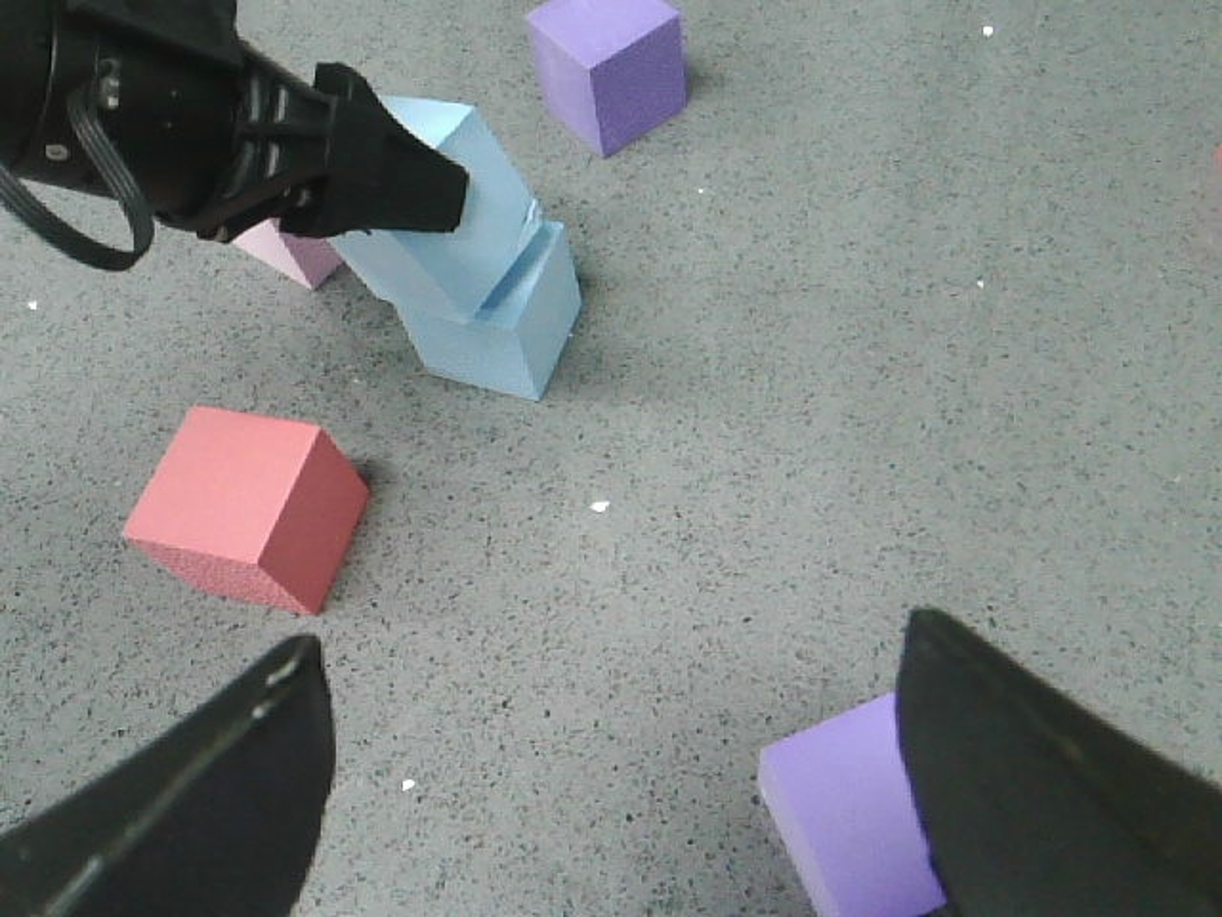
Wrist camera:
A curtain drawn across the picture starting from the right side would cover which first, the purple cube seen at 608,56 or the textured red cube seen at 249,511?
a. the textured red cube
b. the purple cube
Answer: b. the purple cube
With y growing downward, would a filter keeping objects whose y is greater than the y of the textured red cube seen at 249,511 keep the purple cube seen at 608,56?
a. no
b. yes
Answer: a. no
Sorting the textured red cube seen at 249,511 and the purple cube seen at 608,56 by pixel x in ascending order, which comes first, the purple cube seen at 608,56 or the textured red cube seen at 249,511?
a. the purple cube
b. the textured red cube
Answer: b. the textured red cube
